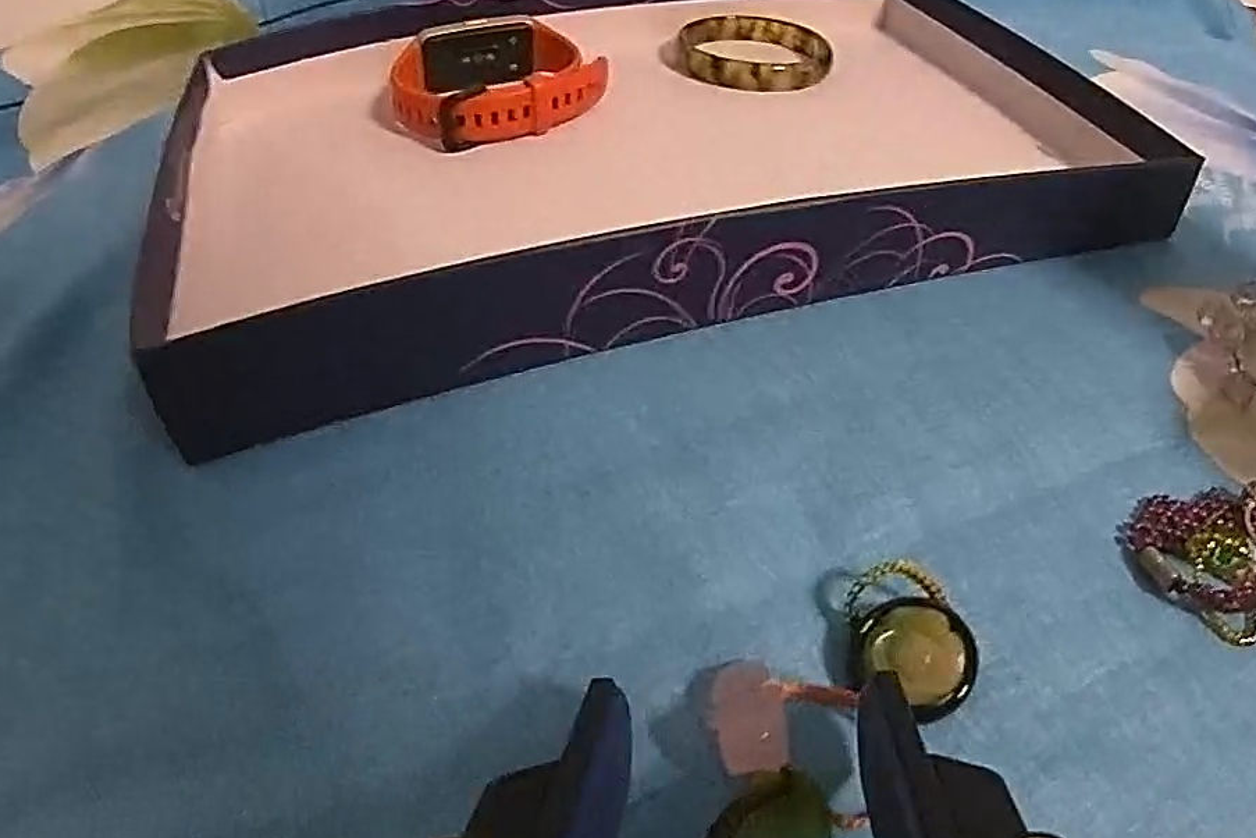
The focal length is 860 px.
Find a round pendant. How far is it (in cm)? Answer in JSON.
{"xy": [911, 636], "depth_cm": 13.8}
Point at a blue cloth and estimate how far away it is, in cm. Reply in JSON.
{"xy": [29, 680], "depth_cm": 11.6}
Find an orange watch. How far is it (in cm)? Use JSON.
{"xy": [501, 102], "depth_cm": 23.4}
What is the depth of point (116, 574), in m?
0.134
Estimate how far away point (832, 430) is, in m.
0.178
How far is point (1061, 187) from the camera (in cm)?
21.1
